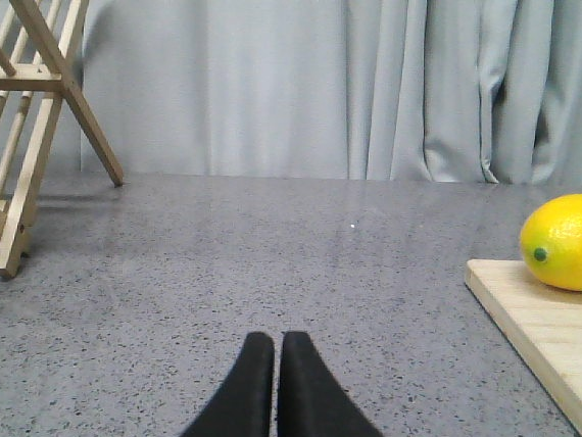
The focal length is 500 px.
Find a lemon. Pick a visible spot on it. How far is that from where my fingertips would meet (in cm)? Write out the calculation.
Where the fingertips would meet: pixel (276, 367), depth ≈ 11.6 cm
Lemon: pixel (562, 235), depth ≈ 31.7 cm
Forward = object depth − fingertip depth = 31.7 − 11.6 = 20.1 cm
Right of the fingertips ≈ 17.7 cm
Down from the fingertips ≈ -2.6 cm
Total distance = √(forward² + right² + down²) = √(20.1² + 17.7² + (-2.6)²) = 26.9 cm
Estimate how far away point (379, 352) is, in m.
0.30
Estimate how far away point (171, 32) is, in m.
0.65
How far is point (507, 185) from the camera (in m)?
0.69
